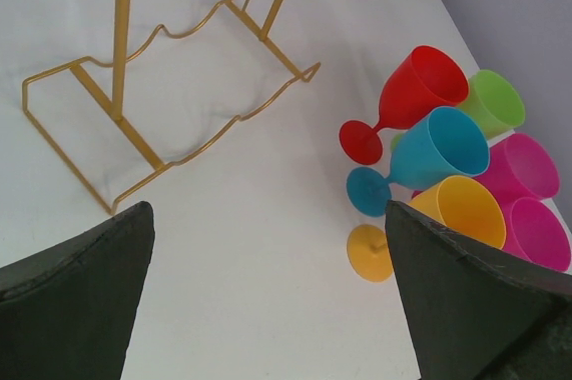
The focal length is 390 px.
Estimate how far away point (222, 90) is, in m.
0.523
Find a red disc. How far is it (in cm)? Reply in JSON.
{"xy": [362, 143], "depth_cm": 57.9}
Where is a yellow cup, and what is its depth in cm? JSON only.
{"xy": [459, 202], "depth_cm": 41.4}
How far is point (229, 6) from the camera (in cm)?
59.4
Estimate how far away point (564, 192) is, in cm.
74.5
